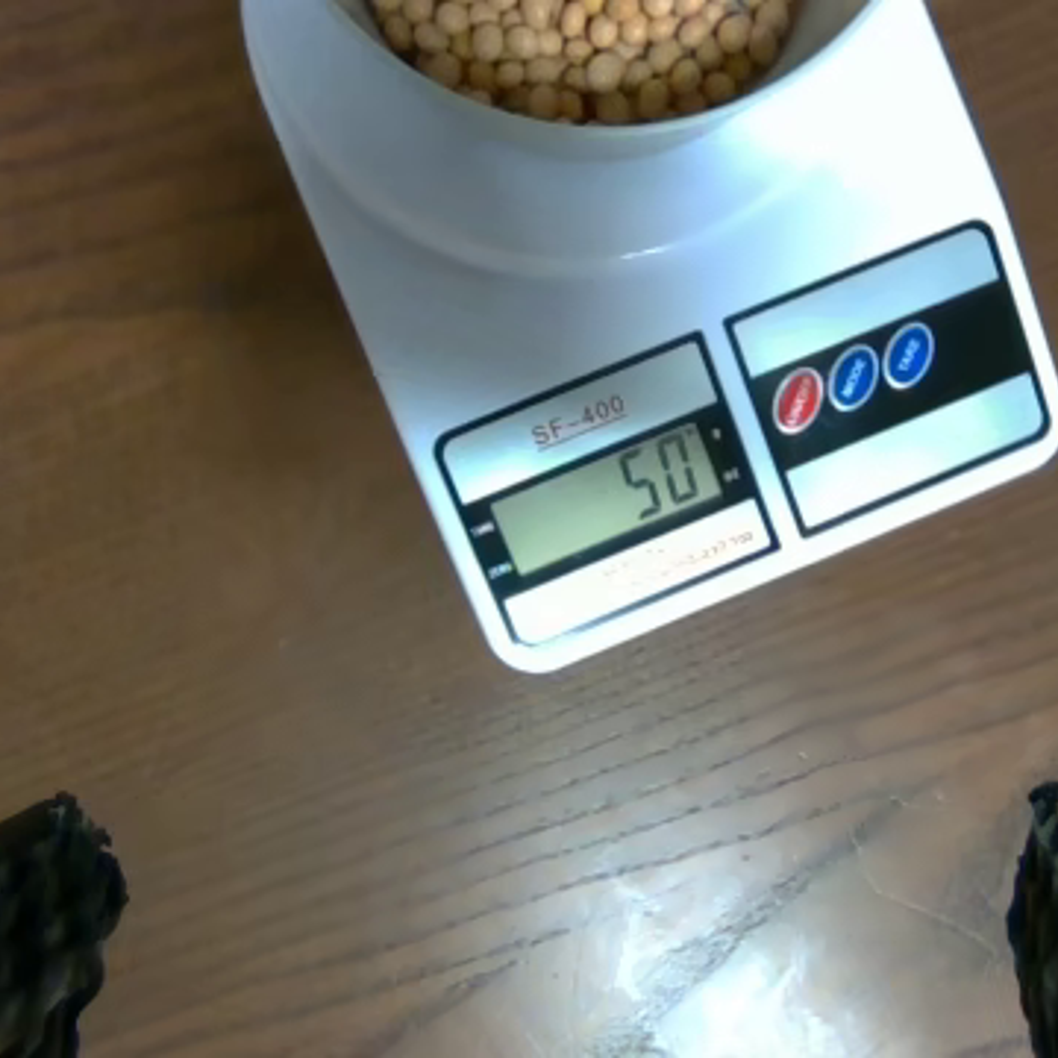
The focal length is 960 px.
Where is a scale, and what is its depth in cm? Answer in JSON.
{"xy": [700, 336], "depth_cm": 22.2}
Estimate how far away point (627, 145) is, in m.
0.186
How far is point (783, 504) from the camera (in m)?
0.228
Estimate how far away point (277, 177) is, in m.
0.238
